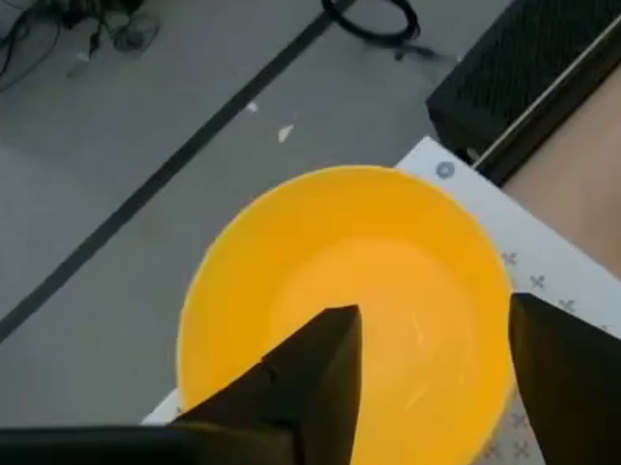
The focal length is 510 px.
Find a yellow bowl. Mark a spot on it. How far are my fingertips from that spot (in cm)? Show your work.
Where the fingertips would meet: pixel (430, 312), depth ≈ 11.0 cm
Yellow bowl: pixel (356, 236), depth ≈ 21.3 cm
Ahead = object depth − fingertip depth = 21.3 − 11.0 = 10.3 cm
Right of the fingertips ≈ -2.1 cm
Down from the fingertips ≈ -1.4 cm
Straight-line distance = √(ahead² + right² + down²) = √(10.3² + (-2.1)² + (-1.4)²) = 10.6 cm
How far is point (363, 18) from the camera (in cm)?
160.0
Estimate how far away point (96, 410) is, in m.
1.366
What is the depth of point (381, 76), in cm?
152.4
